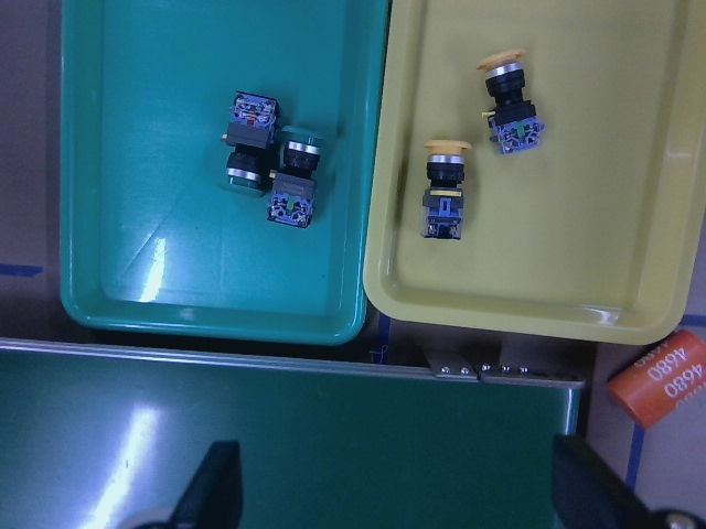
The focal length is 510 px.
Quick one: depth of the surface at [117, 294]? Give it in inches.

17.5in.

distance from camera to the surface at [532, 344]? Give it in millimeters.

451mm.

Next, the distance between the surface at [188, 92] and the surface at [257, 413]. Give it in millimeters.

266mm.

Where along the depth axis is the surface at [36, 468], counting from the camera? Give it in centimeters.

39.5cm.

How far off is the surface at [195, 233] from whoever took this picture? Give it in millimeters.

439mm.

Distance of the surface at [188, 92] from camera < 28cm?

No.

